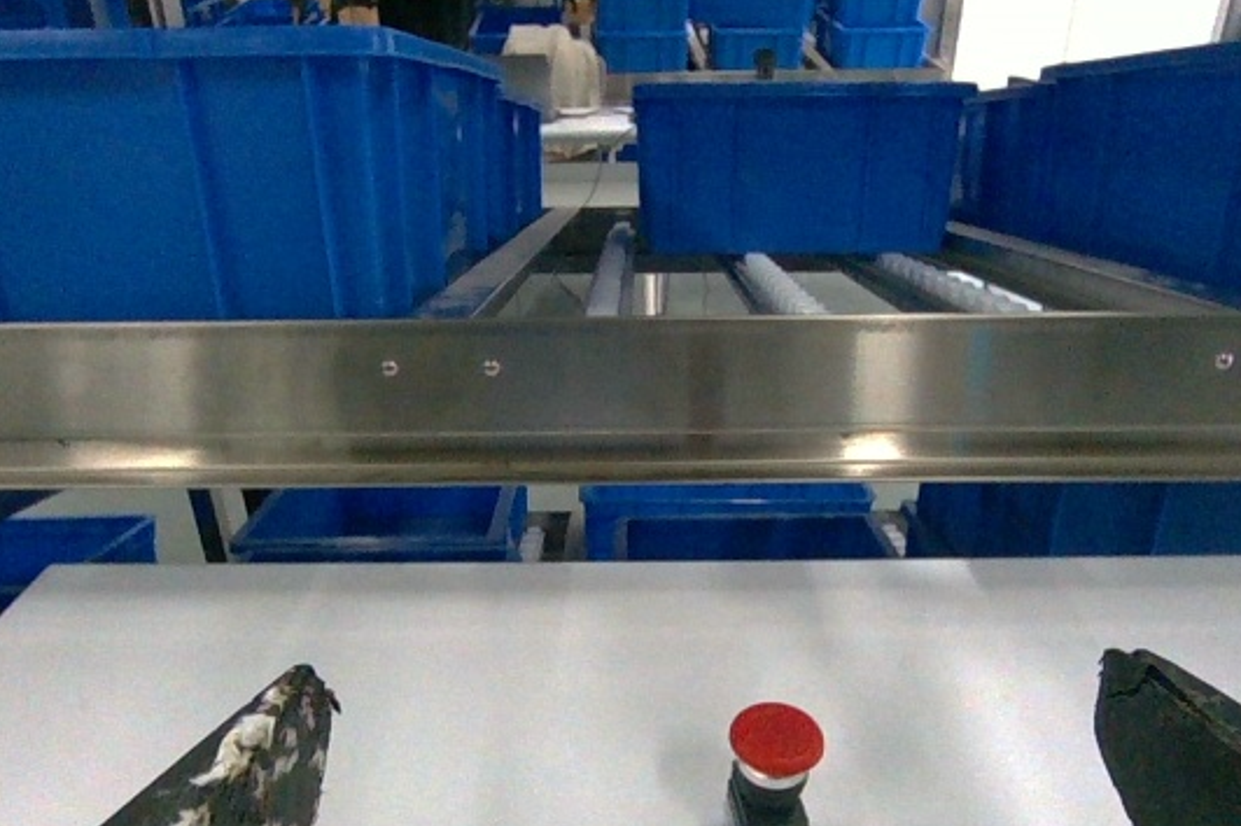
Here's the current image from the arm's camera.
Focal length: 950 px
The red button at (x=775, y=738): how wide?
1.4 inches

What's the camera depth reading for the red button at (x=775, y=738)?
15.0 inches

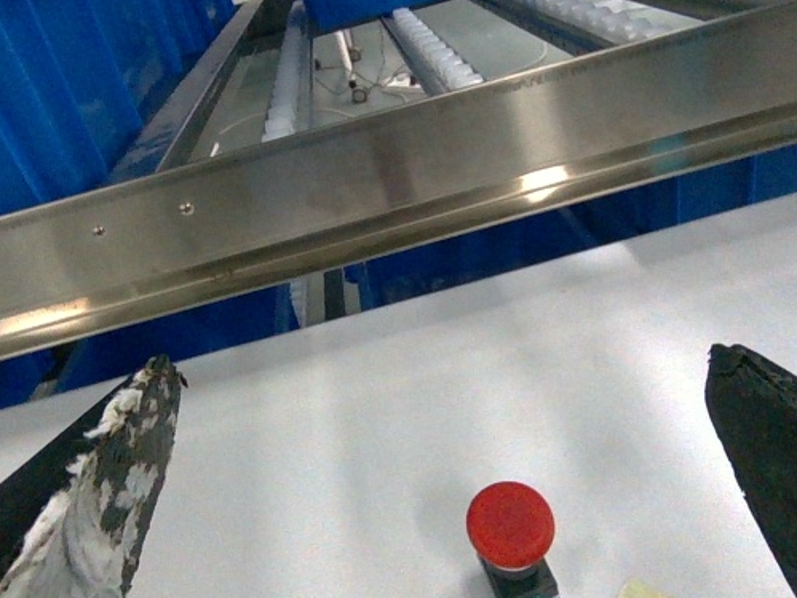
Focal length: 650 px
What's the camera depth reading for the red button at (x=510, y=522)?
11.0 inches

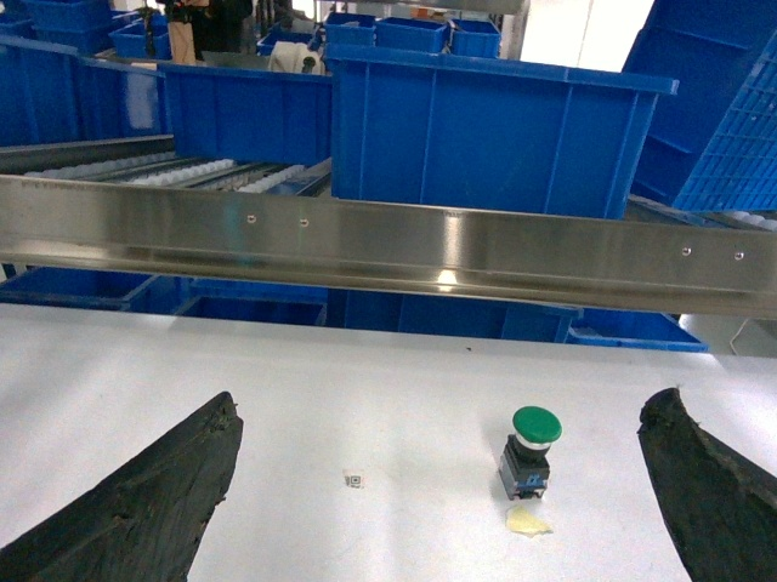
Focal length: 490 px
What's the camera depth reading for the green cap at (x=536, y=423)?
15.0 inches

